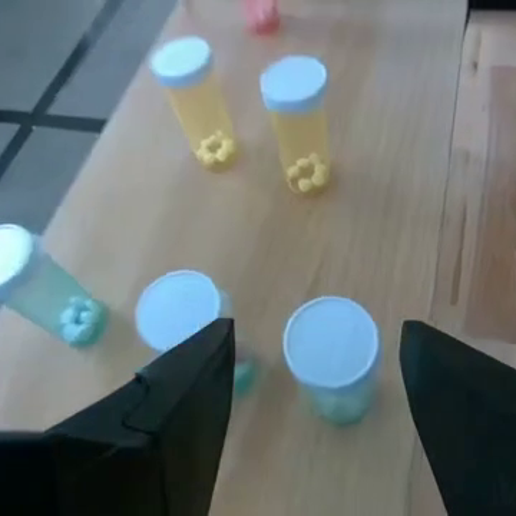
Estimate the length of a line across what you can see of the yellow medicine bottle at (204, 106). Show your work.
Physical size ≈ 6.4 cm
Edges: (172, 41), (232, 161)
Apparent size = √((232 - 172)² + (161 - 41)²) = 134 px
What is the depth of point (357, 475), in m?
0.16
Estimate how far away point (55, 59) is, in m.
2.00
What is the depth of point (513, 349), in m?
0.32
